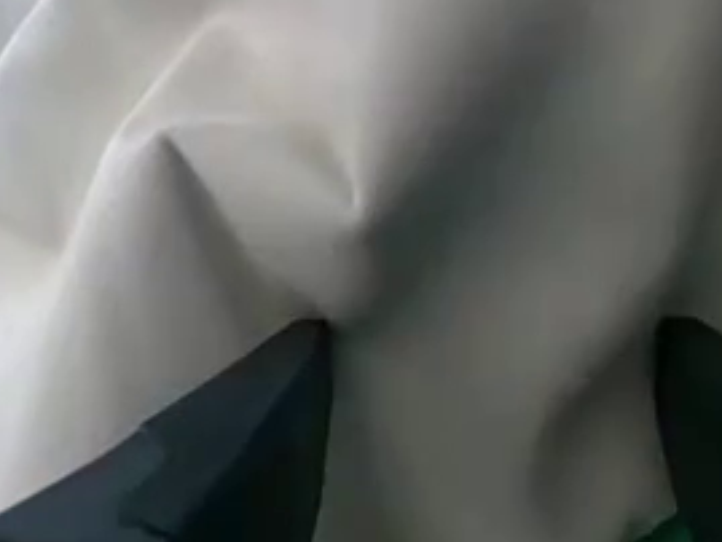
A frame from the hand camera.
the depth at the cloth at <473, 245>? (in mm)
116 mm
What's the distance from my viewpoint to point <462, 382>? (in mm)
115 mm
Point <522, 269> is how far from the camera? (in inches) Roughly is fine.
4 in
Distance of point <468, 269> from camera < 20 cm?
yes
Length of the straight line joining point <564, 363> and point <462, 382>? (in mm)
14 mm
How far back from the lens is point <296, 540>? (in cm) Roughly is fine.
9 cm
